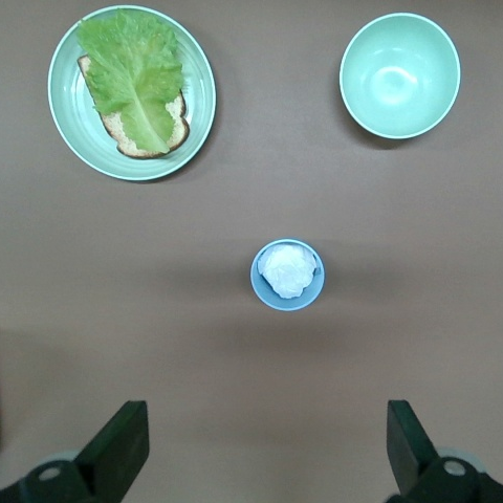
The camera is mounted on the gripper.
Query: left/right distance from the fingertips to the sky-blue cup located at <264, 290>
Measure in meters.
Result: left: 0.027 meters
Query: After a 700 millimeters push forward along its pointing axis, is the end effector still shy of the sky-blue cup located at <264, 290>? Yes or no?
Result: no
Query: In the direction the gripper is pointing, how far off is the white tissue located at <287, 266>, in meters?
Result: about 0.330 meters
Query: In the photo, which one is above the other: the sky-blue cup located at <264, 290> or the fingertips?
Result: the sky-blue cup located at <264, 290>
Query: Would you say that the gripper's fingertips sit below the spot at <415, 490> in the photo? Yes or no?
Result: no
